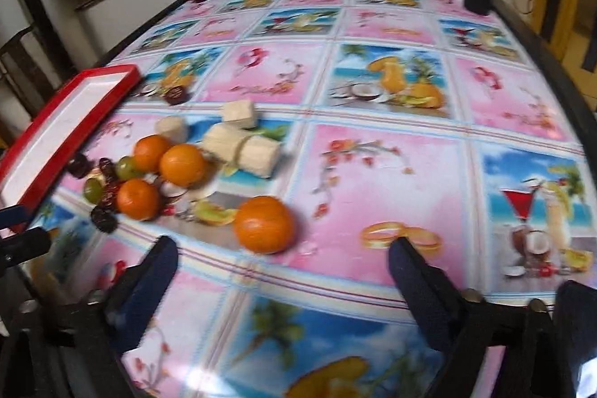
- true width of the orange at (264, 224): 0.04 m
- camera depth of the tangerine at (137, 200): 0.19 m
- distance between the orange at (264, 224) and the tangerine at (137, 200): 0.11 m
